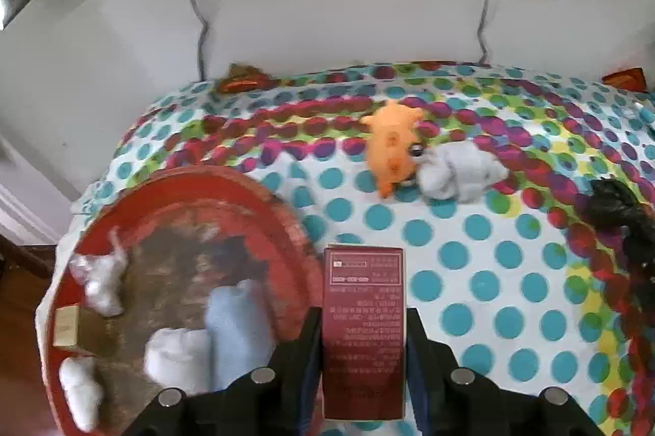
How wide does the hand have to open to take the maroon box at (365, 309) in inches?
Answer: 1
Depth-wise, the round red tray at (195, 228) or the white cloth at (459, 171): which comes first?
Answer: white cloth
